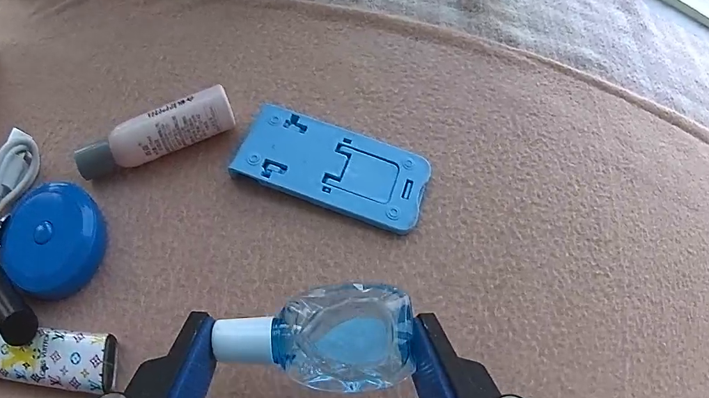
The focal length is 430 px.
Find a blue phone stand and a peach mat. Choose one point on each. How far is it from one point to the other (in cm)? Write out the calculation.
Blue phone stand: at (330, 168), depth ≈ 17.1 cm
Peach mat: at (588, 250), depth ≈ 15.9 cm
Offset across the image ≈ 11.8 cm
Depth offset = 17.1 - 15.9 = 1.2 cm
Distance = √(offset across the image² + depth offset²) = √(11.8² + 1.2²) = 11.9 cm
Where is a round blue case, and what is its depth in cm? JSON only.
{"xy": [53, 231], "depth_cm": 15.0}
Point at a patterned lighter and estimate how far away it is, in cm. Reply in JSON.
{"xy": [37, 356], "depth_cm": 13.0}
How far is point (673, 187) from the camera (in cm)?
17.5
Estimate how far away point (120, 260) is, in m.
0.16
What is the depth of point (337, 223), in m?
0.17
